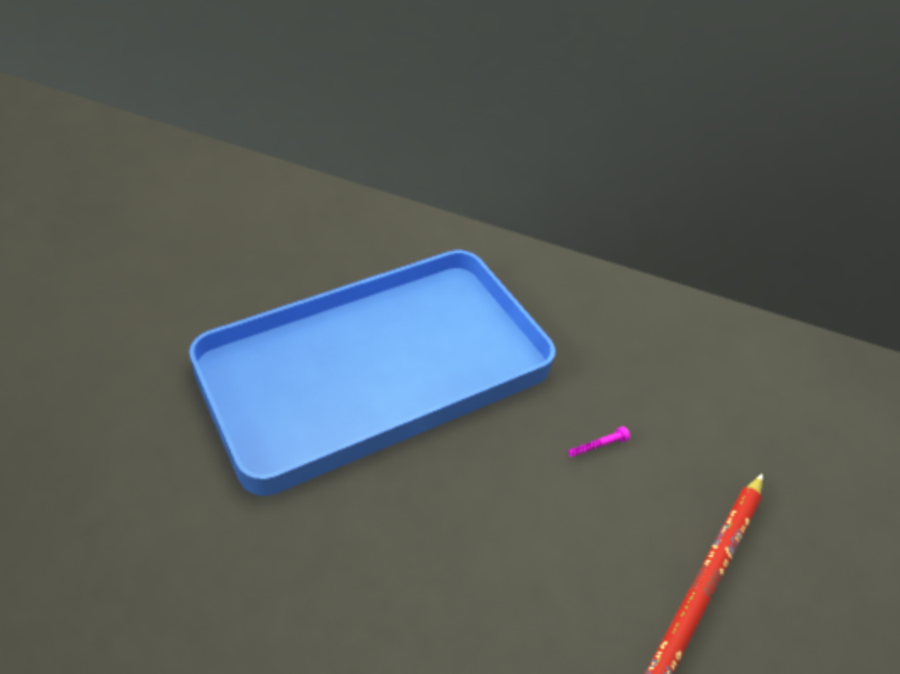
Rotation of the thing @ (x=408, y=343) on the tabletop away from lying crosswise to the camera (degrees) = 31
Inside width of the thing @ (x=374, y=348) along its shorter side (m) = 0.076
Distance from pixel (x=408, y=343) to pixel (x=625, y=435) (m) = 0.099
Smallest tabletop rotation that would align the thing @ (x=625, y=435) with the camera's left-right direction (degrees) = 26
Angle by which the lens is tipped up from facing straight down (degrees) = 42
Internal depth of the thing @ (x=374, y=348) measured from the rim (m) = 0.010
